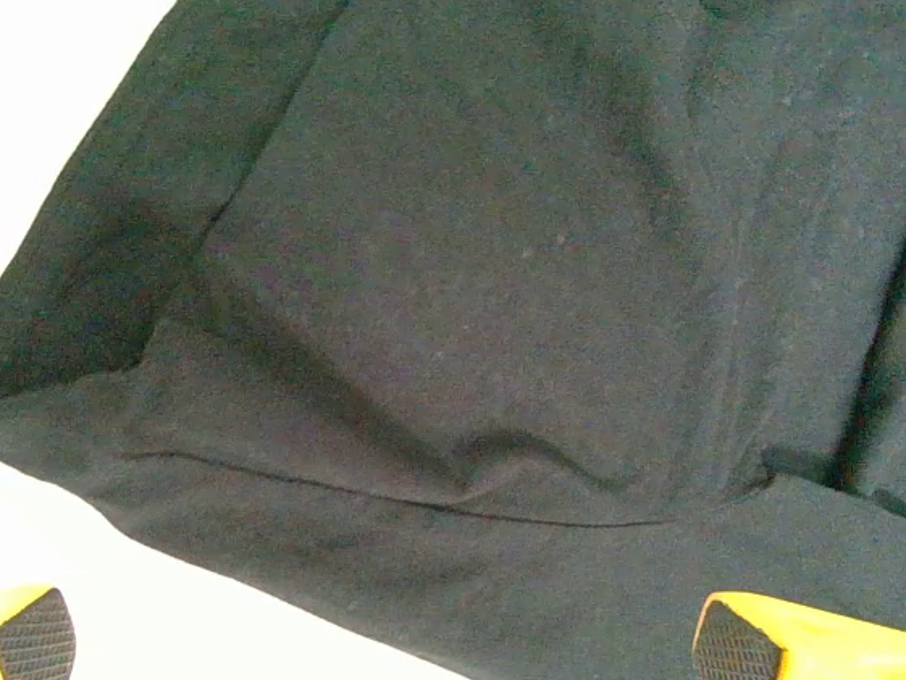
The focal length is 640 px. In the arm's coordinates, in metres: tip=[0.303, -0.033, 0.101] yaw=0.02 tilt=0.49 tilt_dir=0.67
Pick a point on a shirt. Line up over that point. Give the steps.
Shirt: at (488, 286)
Spot straight below the gripper: (262, 471)
Offset right in the picture: about 0.070 m
Offset up in the picture: about 0.049 m
Picture right, in the arm's axes = (cos(yaw), sin(yaw)) = (cos(0.02), sin(0.02)) = (1.000, 0.020)
Picture up, in the arm's axes = (-sin(yaw), cos(yaw)) = (-0.020, 1.000)
Move = offset right * picture right + offset up * picture up = 0.070 * (1.000, 0.020) + 0.049 * (-0.020, 1.000) = (0.069, 0.050) m
Goal = tip + move = (0.303, -0.033) + (0.069, 0.050) = (0.372, 0.017) m
Length of the move = sqrt(0.069^2 + 0.050^2) = 0.085 m
Lined up already (within 0.02 m)? 0.085 >= 0.02, so no
